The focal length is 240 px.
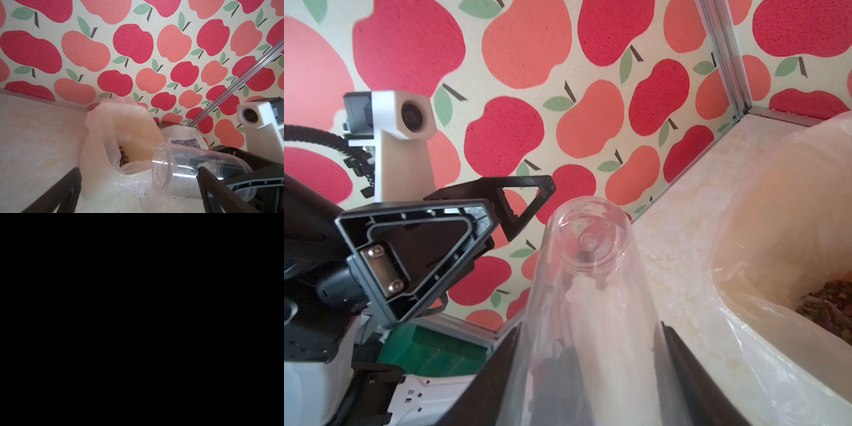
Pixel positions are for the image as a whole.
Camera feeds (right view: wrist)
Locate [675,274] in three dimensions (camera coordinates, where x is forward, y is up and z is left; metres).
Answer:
(0.504, -0.125, -0.238)

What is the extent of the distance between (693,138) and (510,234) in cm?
63.5

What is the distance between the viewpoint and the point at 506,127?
53.0 cm

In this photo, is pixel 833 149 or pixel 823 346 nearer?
pixel 823 346

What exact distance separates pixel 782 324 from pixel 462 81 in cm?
56.7

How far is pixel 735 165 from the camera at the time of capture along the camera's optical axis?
0.538 m

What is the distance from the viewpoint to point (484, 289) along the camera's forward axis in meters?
0.741

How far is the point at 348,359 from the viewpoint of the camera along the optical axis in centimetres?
25.0

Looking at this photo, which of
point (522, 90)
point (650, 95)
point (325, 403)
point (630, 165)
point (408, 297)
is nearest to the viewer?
point (408, 297)

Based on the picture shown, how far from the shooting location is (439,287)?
0.431 feet

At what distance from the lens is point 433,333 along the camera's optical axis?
73.9 cm

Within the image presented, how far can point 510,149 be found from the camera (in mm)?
555

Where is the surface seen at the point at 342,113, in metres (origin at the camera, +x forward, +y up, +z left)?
(0.463, 0.168, 0.402)

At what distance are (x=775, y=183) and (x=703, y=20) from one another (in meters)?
0.500

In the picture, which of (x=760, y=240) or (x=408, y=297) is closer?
(x=408, y=297)

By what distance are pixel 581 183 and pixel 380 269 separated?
54.1cm

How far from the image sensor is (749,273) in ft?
0.653
